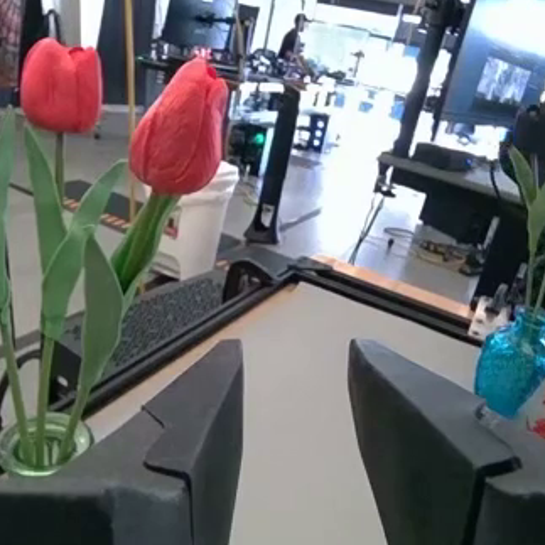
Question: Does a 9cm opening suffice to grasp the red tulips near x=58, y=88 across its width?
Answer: Yes

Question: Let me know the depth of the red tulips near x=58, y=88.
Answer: 26.8cm

